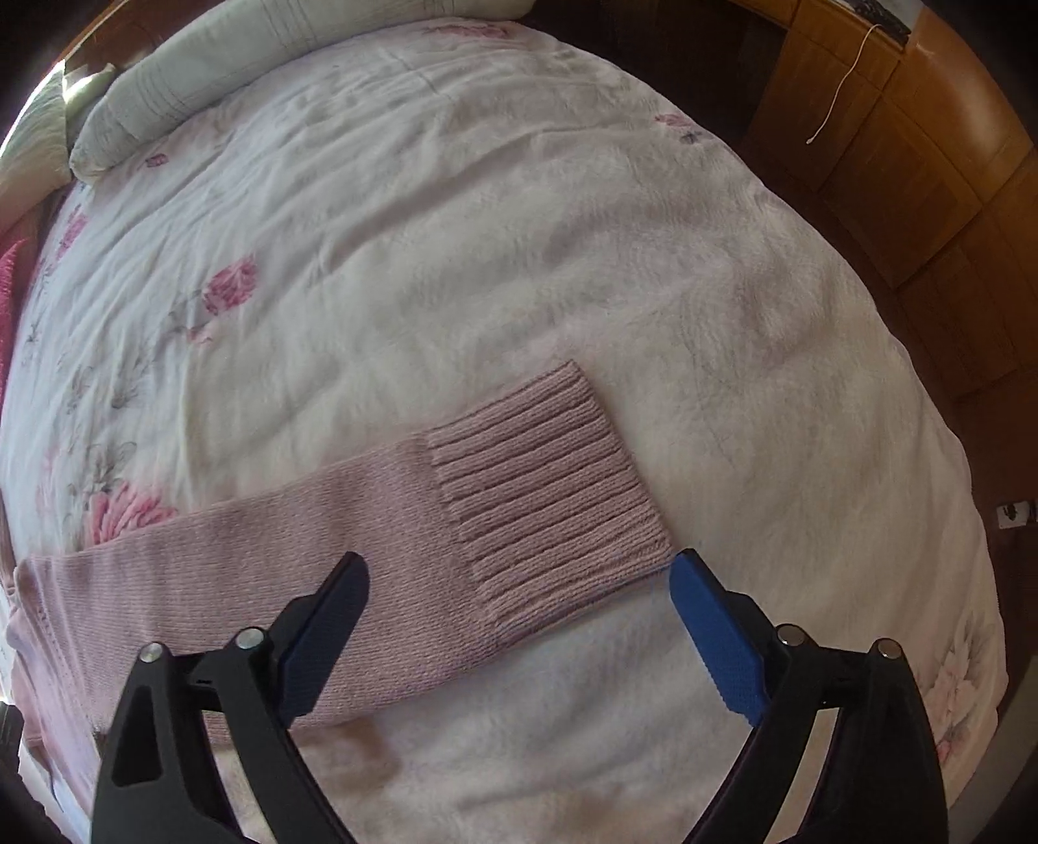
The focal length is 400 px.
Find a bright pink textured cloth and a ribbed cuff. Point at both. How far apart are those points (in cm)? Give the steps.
Bright pink textured cloth: at (495, 522), depth ≈ 14.4 cm
Ribbed cuff: at (545, 499), depth ≈ 14.6 cm
Offset across the image ≈ 2.0 cm
Depth offset = 14.6 − 14.4 = 0.2 cm
Straight-line distance = √(offset across the image² + depth offset²) = √(2.0² + 0.2²) = 2.0 cm
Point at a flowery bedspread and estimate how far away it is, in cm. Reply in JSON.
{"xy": [423, 215], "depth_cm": 20.0}
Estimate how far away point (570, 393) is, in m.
0.158
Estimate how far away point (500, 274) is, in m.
0.183
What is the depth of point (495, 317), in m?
0.176
